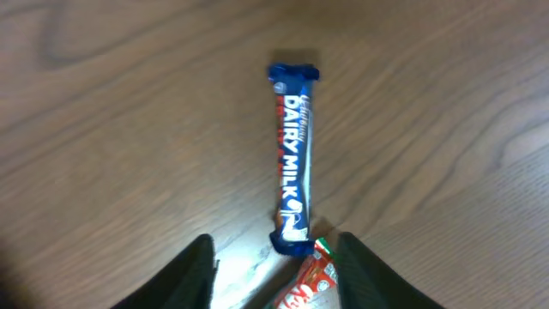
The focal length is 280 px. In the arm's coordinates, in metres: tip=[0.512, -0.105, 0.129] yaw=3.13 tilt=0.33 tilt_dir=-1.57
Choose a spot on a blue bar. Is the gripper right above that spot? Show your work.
Blue bar: pixel (292, 159)
Spot straight below the gripper: (273, 180)
Offset right in the picture ≈ 0.015 m
Offset up in the picture ≈ 0.020 m
Picture right, in the arm's axes = (cos(yaw), sin(yaw)) = (cos(3.13), sin(3.13)) = (-1.000, 0.012)
Picture up, in the arm's axes = (-sin(yaw), cos(yaw)) = (-0.012, -1.000)
Move = offset right · picture right + offset up · picture up = 0.015 · (-1.000, 0.012) + 0.020 · (-0.012, -1.000) = (-0.015, -0.020) m
Goal = tip + move = (0.512, -0.105) + (-0.015, -0.020) = (0.497, -0.125) m
Distance to move = √((-0.015)² + (-0.020)²) = 0.025 m
Lined up (within 0.02 m)? 0.025 ≥ 0.02, so no
